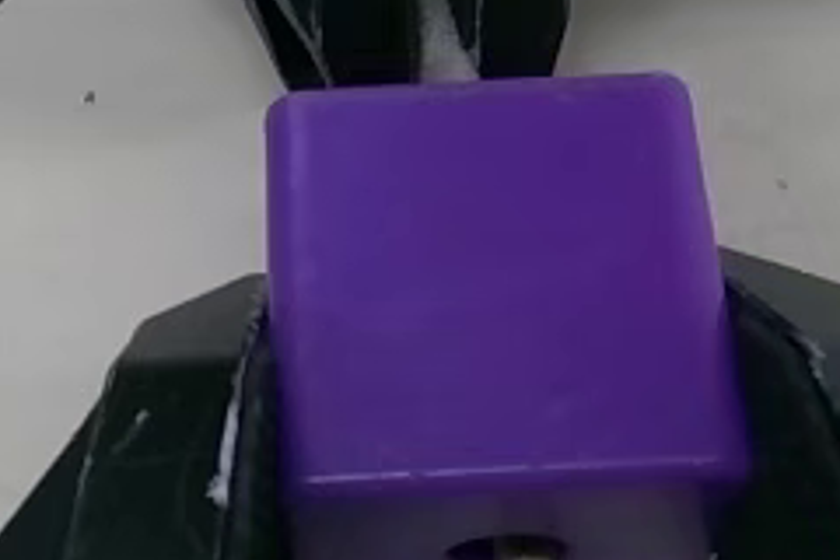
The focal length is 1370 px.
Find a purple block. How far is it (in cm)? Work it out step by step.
Location: (495, 334)
Endpoints: (283, 371), (729, 337)
Apparent span = √((729 - 283)² + (371 - 337)²) = 447 px
Physical span ≈ 2.6 cm
Distance = focal length × physical span / apparent span = 1370 × 2.6 / 447 = 8.0 cm
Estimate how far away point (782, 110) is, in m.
0.115
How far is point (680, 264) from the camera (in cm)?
8.3
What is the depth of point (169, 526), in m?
0.068
